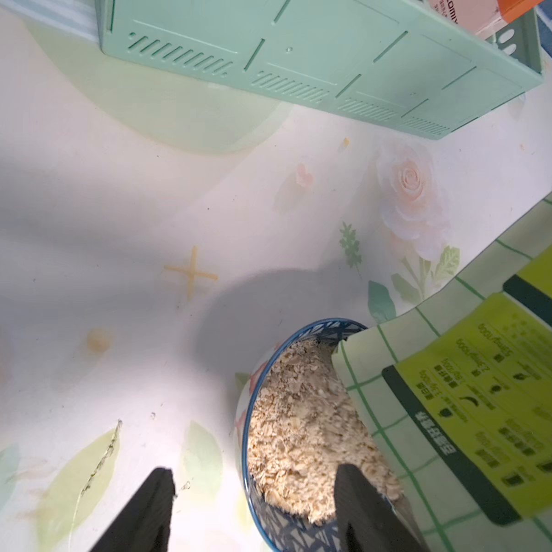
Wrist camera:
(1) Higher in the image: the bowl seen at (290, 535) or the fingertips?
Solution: the fingertips
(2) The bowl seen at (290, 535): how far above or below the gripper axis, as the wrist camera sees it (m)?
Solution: 0.111 metres down
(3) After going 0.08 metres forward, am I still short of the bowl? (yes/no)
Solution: no
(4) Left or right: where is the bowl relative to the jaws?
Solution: right
